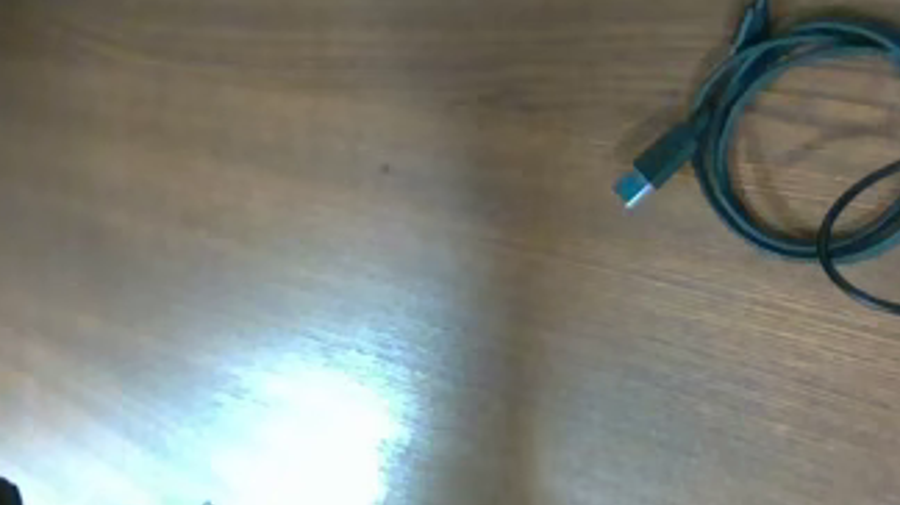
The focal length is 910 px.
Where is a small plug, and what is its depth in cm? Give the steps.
Position in the image: (665, 159)
Edge pixels: (620, 196), (693, 132)
Span in the image = sqrt((693 - 620)^2 + (196 - 132)^2) = 97 px
Real span ≈ 3.8 cm
Depth = focal length * real span / span in the image = 910 * 3.8 / 97 = 35.6 cm
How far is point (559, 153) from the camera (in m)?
0.398
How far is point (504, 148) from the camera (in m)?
0.415
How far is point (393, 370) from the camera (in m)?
0.459
